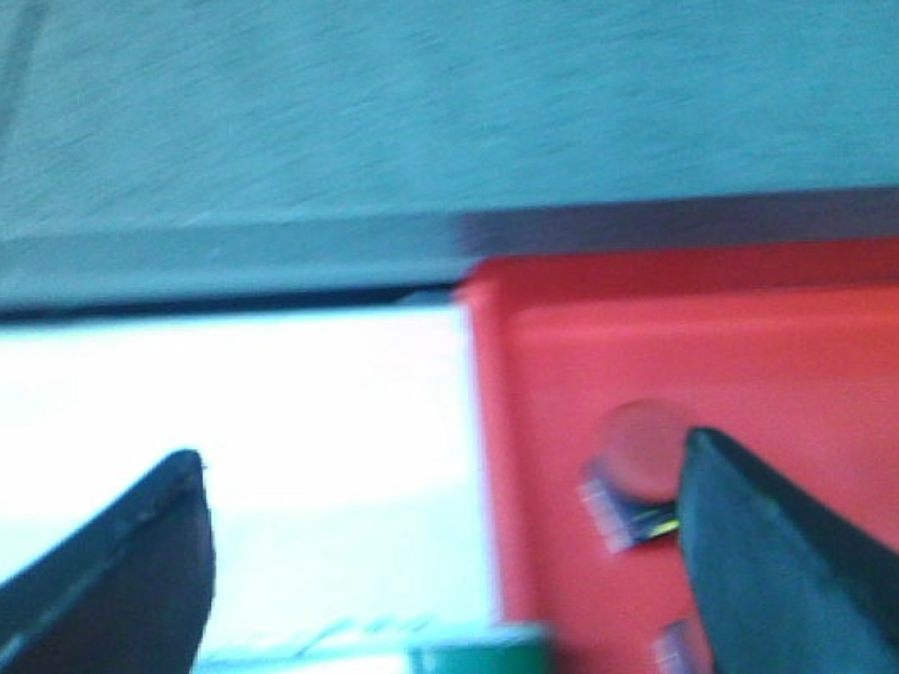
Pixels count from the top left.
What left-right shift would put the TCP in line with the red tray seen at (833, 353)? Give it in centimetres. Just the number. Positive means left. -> -18.5
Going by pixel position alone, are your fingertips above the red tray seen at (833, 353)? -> no
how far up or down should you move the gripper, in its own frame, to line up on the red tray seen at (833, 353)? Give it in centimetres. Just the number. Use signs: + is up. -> -10.4
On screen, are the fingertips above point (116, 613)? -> yes
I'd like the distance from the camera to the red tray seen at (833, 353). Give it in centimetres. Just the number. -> 39.9
